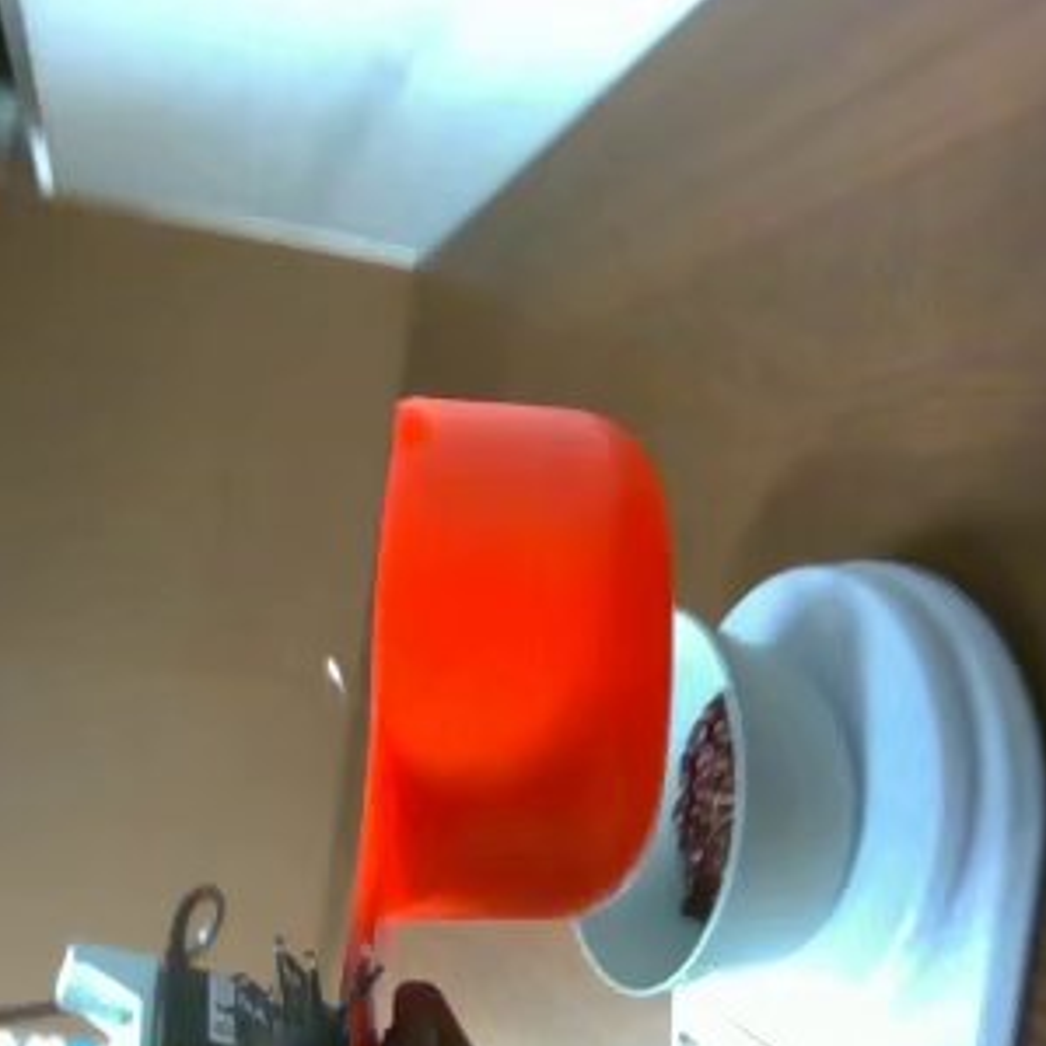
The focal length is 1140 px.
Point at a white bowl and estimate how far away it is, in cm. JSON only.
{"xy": [645, 942], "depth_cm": 38.1}
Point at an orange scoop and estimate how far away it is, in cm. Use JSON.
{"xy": [519, 627], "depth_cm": 9.9}
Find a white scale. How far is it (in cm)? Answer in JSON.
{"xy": [848, 1044], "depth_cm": 33.9}
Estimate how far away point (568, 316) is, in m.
0.716
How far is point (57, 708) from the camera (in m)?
1.076
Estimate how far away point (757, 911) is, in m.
0.310
